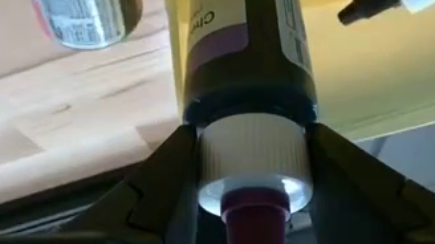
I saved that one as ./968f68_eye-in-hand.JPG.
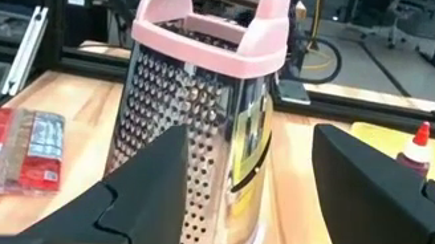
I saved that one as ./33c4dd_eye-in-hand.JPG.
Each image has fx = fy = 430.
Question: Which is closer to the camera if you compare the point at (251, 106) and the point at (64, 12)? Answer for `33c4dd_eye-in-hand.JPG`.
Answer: The point at (251, 106)

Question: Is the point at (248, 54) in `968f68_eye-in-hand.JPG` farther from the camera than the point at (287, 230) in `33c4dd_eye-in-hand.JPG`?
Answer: No

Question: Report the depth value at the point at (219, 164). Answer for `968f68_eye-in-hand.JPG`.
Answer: ~93 mm

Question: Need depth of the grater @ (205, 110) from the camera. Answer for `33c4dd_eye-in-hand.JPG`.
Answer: ~313 mm

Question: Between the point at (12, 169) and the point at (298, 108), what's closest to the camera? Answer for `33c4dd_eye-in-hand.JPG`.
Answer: The point at (12, 169)

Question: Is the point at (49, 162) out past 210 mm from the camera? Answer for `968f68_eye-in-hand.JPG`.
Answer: Yes

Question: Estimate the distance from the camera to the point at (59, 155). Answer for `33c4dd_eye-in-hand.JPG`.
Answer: ~496 mm

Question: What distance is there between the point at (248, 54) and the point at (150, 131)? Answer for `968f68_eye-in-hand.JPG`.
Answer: ~172 mm

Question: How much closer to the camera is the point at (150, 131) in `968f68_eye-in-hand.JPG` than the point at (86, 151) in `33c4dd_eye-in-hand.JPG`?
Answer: 263 mm

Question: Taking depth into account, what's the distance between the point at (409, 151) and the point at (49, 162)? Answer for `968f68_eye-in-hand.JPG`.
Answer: ~3508 mm

